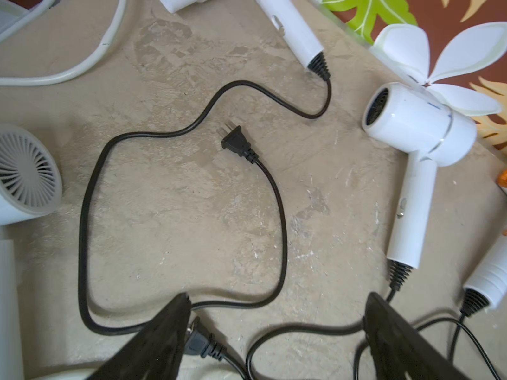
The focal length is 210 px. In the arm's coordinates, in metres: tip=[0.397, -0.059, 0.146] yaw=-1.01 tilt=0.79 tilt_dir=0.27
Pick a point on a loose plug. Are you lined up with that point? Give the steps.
Loose plug: pixel (202, 342)
Going straight down, the gripper lands at: (244, 275)
Offset right in the image ~ -0.036 m
Offset up in the image ~ -0.048 m
Image right, in the arm's axes = (cos(yaw), sin(yaw)) = (cos(-1.01), sin(-1.01)) = (0.532, -0.847)
Image up, in the arm's axes = (-sin(yaw), cos(yaw)) = (0.847, 0.532)
Move = offset right * image right + offset up * image up = -0.036 * (0.532, -0.847) + (-0.048) * (0.847, 0.532) = (-0.060, 0.005) m
Goal = tip + move = (0.397, -0.059) + (-0.060, 0.005) = (0.337, -0.054) m
Distance to move = sqrt((-0.060)**2 + 0.005**2) = 0.060 m
Lined up (within 0.02 m)? 0.060 >= 0.02, so no
